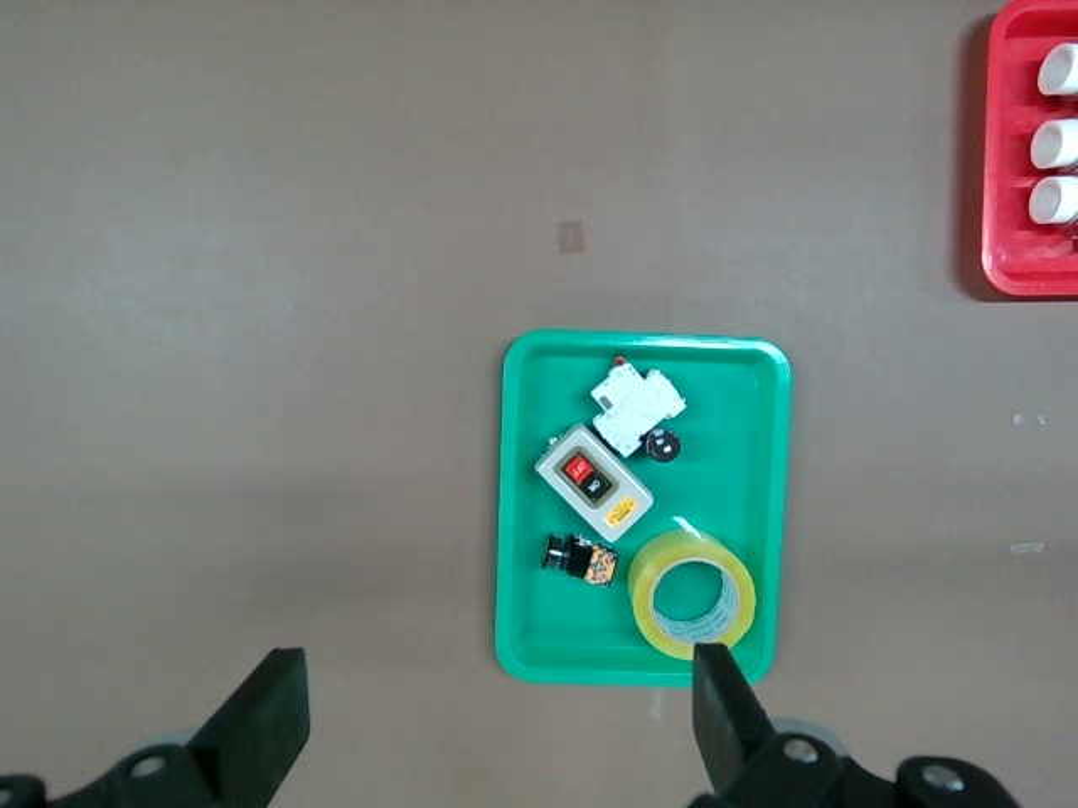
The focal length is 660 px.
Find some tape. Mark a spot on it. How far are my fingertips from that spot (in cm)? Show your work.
Where the fingertips would meet: at (503, 658), depth: about 16.4 cm
Tape: at (647, 593), depth: about 58.7 cm
Forward = object depth - fingertip depth = 58.7 - 16.4 = 42.3 cm
Right of the fingertips: about 10.3 cm
Down from the fingertips: about 10.2 cm
Total distance = sqrt(forward^2 + right^2 + down^2) = sqrt(42.3^2 + 10.3^2 + 10.2^2) = 44.7 cm
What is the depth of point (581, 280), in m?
0.610
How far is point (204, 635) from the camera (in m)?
0.635
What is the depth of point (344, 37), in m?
0.590
